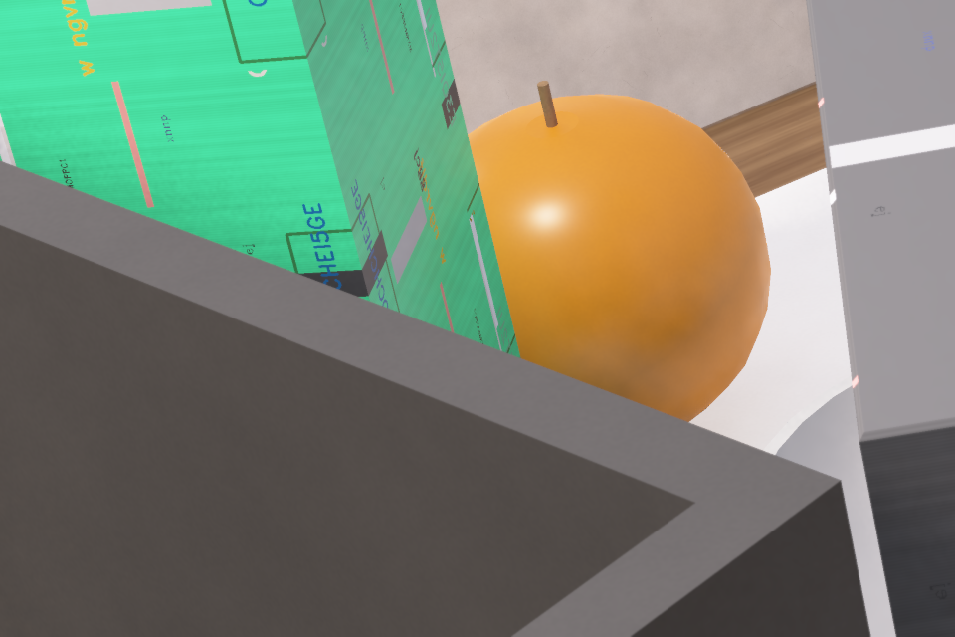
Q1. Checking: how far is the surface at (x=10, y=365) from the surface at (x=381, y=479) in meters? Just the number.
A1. 0.083

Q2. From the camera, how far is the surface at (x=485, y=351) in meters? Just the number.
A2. 0.475

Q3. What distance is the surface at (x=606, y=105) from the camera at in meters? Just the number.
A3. 0.847

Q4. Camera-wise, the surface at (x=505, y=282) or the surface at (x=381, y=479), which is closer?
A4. surface at (x=381, y=479)

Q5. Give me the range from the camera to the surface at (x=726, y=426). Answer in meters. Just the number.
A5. 0.863

